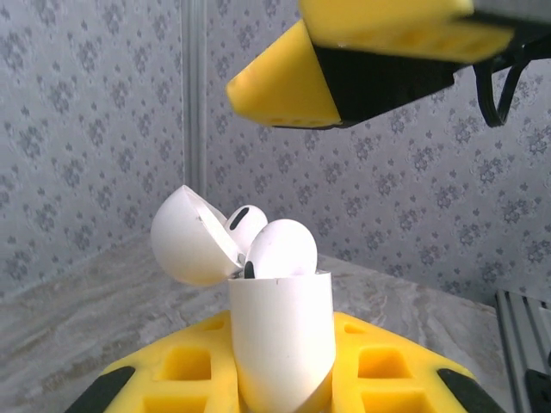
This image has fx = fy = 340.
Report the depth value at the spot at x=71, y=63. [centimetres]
about 54.9 centimeters

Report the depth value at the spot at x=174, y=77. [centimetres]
about 77.2 centimeters

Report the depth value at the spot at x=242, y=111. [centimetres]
about 17.4 centimeters

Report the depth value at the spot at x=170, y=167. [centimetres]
about 83.6 centimeters

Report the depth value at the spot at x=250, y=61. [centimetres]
about 75.3 centimeters

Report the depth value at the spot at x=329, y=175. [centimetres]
about 75.5 centimeters

